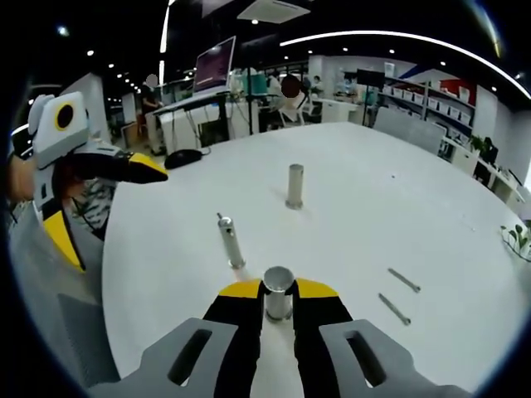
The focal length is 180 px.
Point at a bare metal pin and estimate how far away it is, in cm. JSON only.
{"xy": [294, 186], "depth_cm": 24.2}
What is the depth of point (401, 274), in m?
0.155
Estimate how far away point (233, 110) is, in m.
1.814
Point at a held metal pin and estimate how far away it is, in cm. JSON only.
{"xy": [280, 281], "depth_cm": 10.7}
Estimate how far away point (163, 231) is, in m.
0.221
